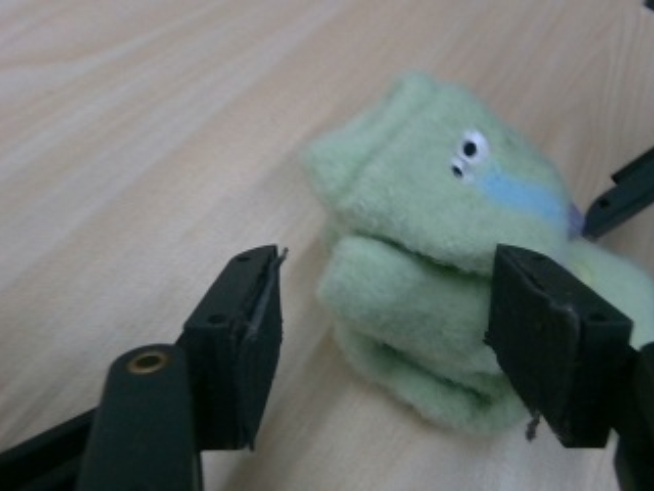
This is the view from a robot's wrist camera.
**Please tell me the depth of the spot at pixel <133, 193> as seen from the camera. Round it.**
0.15m

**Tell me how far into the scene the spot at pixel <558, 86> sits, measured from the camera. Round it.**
0.23m

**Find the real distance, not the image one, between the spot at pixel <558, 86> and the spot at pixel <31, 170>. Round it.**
0.24m

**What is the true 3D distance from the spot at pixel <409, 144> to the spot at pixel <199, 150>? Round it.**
0.08m

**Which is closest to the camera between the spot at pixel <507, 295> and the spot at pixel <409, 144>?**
the spot at pixel <507, 295>

